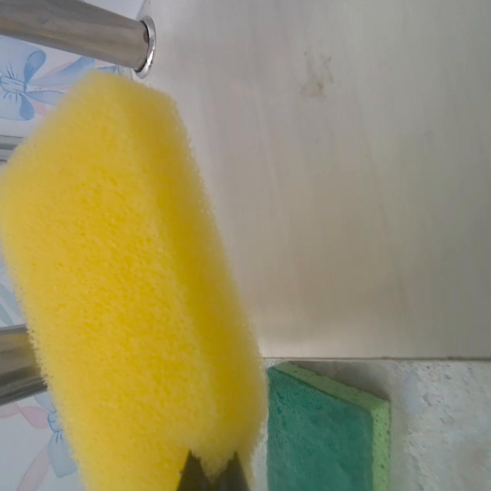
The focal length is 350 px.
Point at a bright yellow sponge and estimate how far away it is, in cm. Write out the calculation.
Location: (101, 219)
Opposite edges: (62, 101), (184, 462)
Size in pixels = √((184 − 62)² + (462 − 101)²) = 381 px
Real size ≈ 9.0 cm
Distance = focal length × real size ÷ size in pixels = 350 × 9.0 ÷ 381 = 8.3 cm
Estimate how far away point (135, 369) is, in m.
0.087
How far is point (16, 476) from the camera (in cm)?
46.2
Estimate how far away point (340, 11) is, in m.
0.110
